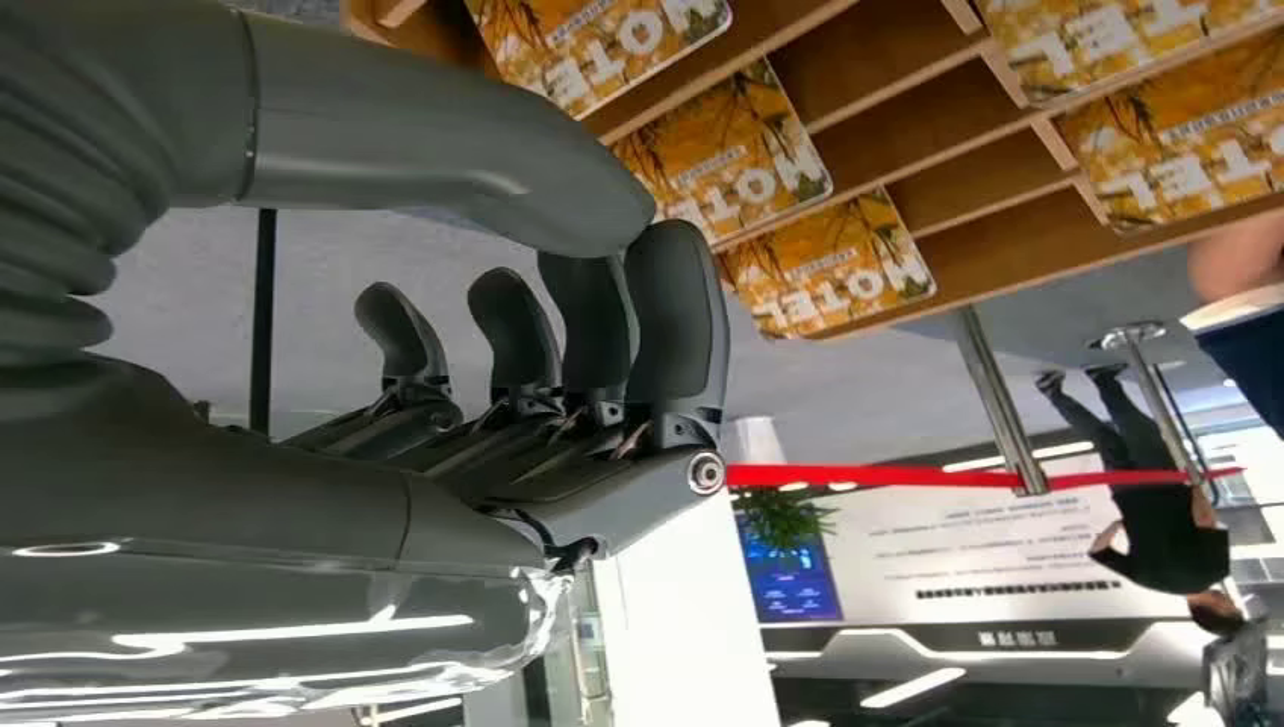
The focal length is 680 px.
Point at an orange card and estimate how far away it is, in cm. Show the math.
Location: (824, 267)
Endpoints: (745, 304), (911, 239)
Size in pixels = sqrt((911 - 745)^2 + (304 - 239)^2) = 178 px
Physical size: about 5.8 cm
Distance from the camera = focal length * physical size / size in pixels = 680 * 5.8 / 178 = 22.2 cm
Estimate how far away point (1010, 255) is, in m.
0.227
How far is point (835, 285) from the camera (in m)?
0.226
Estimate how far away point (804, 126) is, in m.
0.184
